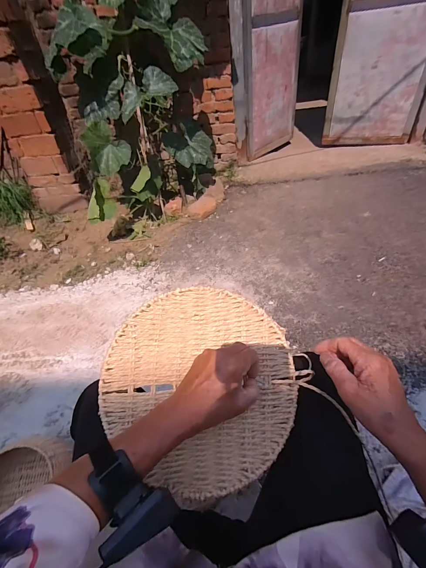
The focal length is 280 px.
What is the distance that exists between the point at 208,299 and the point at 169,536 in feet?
1.050

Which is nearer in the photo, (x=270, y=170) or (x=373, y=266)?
(x=373, y=266)

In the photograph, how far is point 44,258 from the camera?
1.674 meters

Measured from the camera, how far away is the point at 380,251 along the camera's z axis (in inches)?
55.90

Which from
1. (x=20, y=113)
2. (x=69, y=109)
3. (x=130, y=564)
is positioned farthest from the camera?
(x=69, y=109)

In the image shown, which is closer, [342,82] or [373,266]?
[373,266]

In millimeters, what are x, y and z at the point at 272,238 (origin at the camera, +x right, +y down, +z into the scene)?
(342, -262, 1588)

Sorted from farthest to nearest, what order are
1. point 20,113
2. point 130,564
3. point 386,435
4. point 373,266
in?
point 20,113
point 373,266
point 130,564
point 386,435

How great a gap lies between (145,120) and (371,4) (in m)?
1.630

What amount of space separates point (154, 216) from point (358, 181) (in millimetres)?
1455

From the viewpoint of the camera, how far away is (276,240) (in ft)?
5.158

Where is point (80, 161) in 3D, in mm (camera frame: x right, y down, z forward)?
(-950, -875, 1975)

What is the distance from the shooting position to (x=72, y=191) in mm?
1915

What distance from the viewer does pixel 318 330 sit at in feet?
3.594

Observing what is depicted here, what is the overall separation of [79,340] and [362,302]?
47.80 inches

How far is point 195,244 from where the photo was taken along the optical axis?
1.591m

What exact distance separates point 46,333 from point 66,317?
0.106 metres

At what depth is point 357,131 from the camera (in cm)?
227.7

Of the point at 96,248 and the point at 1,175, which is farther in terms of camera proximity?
the point at 1,175

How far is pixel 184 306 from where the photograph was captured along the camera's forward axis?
43.9 cm

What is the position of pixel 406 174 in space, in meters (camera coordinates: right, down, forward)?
(1.379, -0.785, 1.969)

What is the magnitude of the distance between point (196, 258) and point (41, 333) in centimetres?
81.3

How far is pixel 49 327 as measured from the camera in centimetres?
126.6
